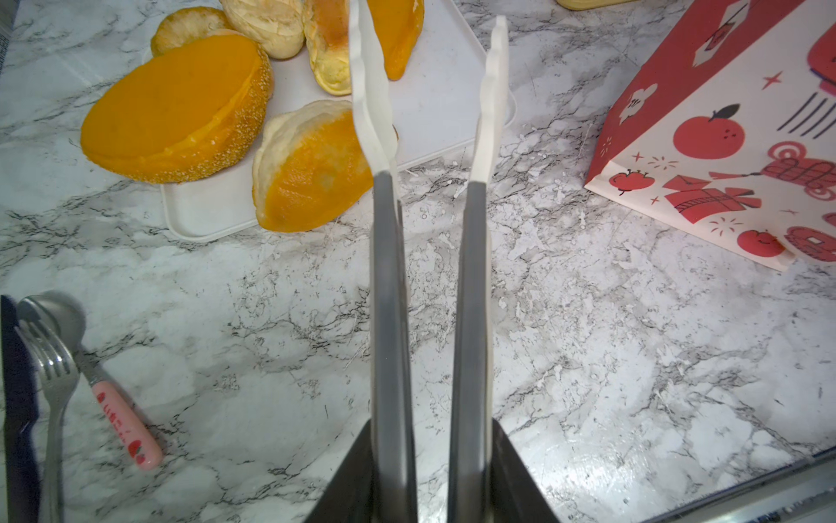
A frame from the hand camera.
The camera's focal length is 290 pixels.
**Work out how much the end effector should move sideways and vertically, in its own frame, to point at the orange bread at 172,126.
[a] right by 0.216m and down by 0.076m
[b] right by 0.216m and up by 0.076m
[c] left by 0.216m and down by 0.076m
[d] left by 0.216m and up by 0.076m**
[d] left by 0.216m and up by 0.076m

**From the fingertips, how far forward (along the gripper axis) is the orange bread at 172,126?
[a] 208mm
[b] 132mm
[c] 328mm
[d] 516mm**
[a] 208mm

